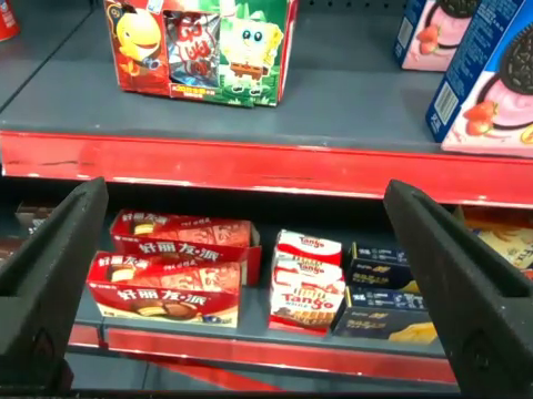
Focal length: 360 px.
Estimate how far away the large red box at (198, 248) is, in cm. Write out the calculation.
Physical size ≈ 25.8 cm
Opposite edges: (113, 240), (260, 254)
Apparent size = √((260 - 113)² + (254 - 240)²) = 148 px
Depth = focal length × physical size / apparent size = 360 × 25.8 / 148 = 62.8 cm
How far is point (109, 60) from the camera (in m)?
0.412
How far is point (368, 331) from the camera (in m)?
0.631
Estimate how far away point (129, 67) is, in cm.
35.6
